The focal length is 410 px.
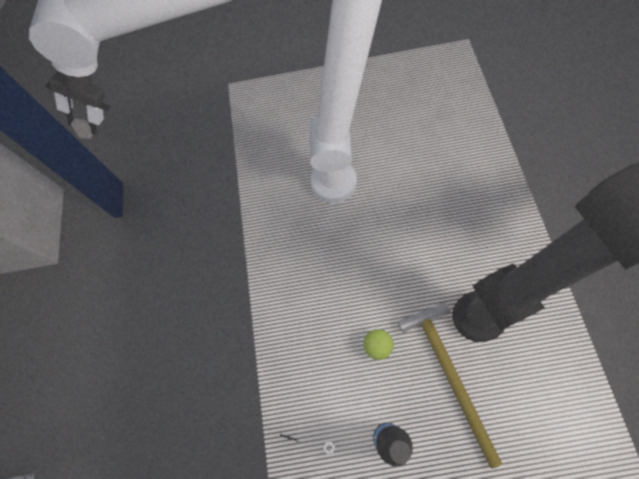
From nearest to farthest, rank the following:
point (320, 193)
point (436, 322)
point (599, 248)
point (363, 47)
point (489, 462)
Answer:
point (599, 248) < point (363, 47) < point (489, 462) < point (436, 322) < point (320, 193)

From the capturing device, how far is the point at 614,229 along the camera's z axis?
43.9 centimetres

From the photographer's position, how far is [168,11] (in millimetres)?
552

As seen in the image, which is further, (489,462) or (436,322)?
(436,322)

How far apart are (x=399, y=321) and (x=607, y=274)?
4.323 ft

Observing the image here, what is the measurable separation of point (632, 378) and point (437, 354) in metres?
1.214

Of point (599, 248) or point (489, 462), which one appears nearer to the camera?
point (599, 248)

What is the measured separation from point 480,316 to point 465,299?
87 mm

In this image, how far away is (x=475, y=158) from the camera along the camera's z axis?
1.021 meters

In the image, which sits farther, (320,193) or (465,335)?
(320,193)

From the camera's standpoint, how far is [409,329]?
2.836 feet

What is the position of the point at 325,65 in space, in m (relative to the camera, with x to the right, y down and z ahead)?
(0.010, -0.276, 0.653)

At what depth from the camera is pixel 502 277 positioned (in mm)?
678

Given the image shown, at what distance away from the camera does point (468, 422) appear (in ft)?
2.601

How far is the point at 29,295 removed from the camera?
6.120ft

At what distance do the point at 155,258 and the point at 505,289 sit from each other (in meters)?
1.615

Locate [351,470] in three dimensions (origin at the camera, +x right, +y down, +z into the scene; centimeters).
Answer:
(6.2, 44.5, 79.3)

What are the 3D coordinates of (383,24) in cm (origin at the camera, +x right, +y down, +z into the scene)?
(36.0, -120.3, 230.2)

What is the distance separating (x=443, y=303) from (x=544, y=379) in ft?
0.793

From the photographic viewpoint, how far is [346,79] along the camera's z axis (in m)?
0.649

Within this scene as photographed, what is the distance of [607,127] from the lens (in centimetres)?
195.3

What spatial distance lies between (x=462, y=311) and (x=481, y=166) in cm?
38.1

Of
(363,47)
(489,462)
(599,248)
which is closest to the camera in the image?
(599,248)
